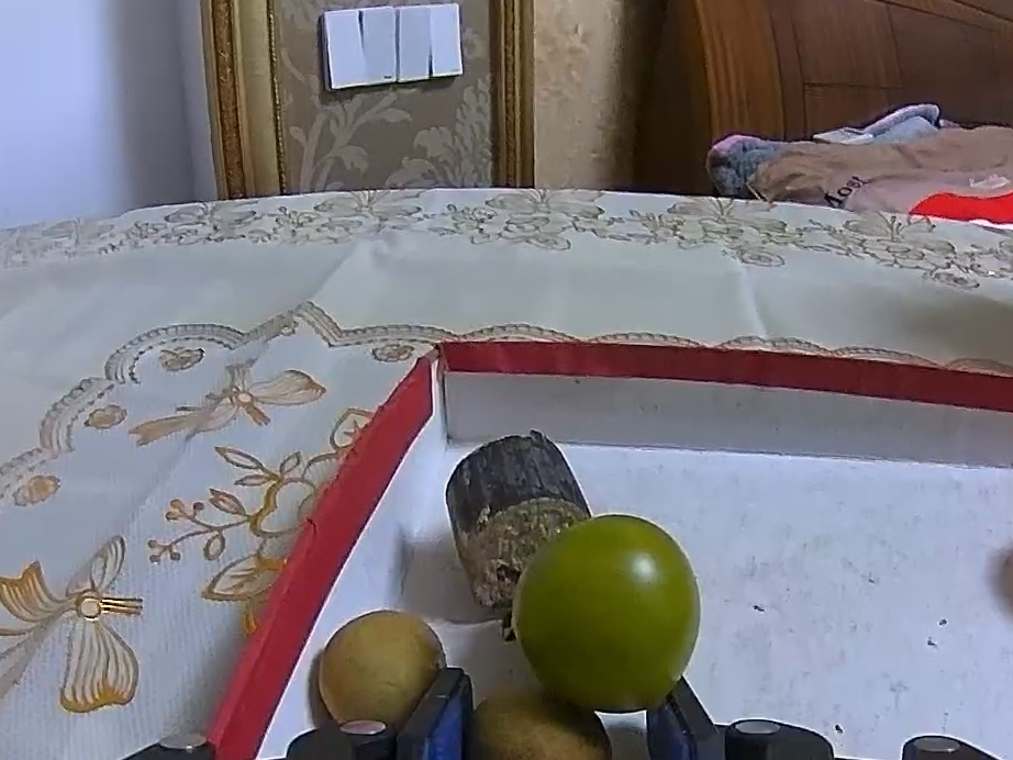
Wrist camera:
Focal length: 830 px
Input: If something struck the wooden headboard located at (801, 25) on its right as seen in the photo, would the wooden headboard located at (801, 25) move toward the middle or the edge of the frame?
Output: the middle
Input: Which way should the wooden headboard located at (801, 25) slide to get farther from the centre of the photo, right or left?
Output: right
